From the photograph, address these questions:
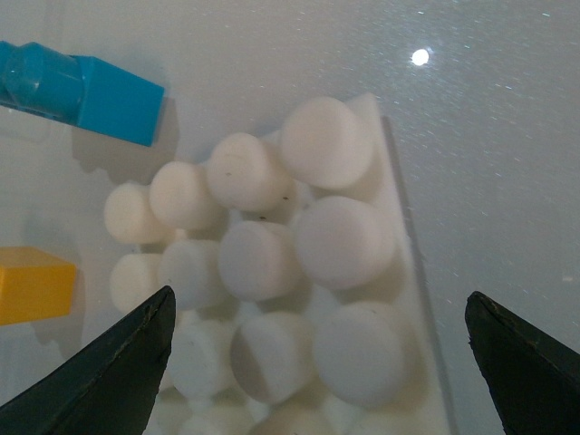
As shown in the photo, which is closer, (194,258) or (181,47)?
(194,258)

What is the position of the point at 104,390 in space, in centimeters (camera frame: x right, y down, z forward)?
(-3.5, 3.2, 6.8)

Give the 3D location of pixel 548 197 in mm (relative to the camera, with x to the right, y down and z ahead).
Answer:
(76, -7, 105)

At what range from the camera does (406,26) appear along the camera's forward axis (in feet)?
0.416

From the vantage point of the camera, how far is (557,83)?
104mm

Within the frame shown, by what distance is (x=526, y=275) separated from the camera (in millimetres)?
106

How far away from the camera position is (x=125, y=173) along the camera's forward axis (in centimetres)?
20.0

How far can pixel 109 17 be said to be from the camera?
212 mm

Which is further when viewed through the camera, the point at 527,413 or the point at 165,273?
the point at 165,273

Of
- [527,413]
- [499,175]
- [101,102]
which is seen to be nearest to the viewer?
[527,413]

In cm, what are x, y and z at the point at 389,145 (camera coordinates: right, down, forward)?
(3.4, -2.6, 12.5)

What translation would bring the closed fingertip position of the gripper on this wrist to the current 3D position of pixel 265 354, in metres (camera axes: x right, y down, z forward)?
(-0.016, 0.022, 0.019)

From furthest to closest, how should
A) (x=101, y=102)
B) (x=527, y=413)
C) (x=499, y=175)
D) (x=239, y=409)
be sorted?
1. (x=101, y=102)
2. (x=239, y=409)
3. (x=499, y=175)
4. (x=527, y=413)

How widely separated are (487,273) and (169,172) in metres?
0.126

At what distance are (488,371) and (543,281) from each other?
34 mm

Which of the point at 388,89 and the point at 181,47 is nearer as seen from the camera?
the point at 388,89

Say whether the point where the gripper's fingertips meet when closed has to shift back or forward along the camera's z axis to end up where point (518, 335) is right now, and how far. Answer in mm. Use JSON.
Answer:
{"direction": "back", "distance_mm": 21}

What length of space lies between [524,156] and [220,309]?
4.76 inches

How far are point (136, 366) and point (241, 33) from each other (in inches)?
5.64

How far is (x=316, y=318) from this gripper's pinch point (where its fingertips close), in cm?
2.8

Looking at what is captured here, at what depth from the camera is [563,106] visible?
104 mm

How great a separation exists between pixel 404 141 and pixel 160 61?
137 millimetres

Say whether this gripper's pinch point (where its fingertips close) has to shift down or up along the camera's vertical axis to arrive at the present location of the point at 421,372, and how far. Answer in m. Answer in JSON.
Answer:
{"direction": "down", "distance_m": 0.023}

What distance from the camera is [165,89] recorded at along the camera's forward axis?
0.185 meters

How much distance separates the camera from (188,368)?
13.6cm

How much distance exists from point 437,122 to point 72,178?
8.64 inches

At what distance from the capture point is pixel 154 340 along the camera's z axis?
85mm
